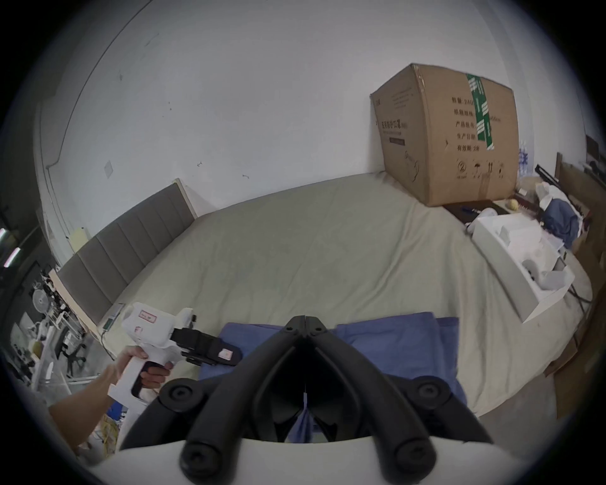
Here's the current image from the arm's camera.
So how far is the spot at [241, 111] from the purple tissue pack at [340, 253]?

I can't spot any purple tissue pack.

